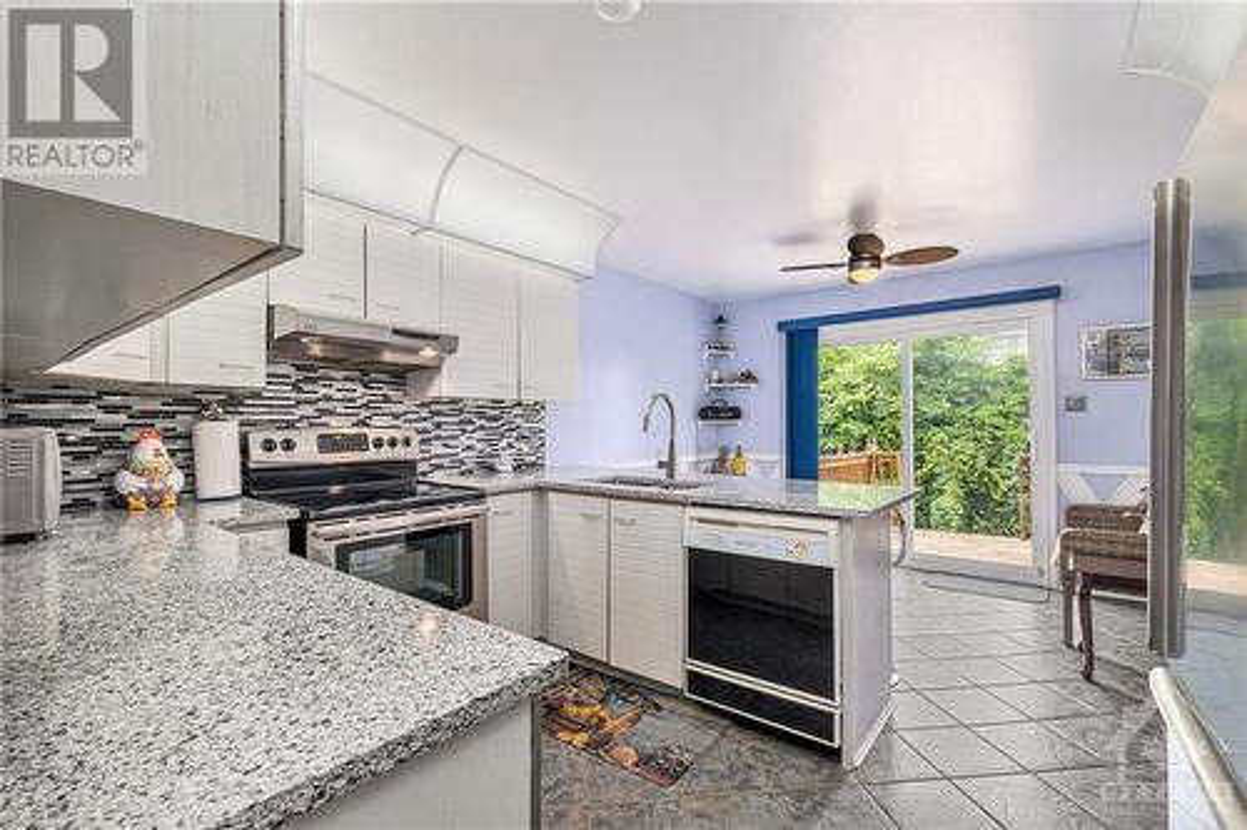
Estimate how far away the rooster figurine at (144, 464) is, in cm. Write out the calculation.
Edges: (147, 428), (147, 509)
Physical size ≈ 27.9 cm
Size in the image = 509 − 428 = 81 px
Focal length ≈ 570 px
Depth = focal length × physical size ÷ size in the image = 570 × 27.9 ÷ 81 = 196.3 cm
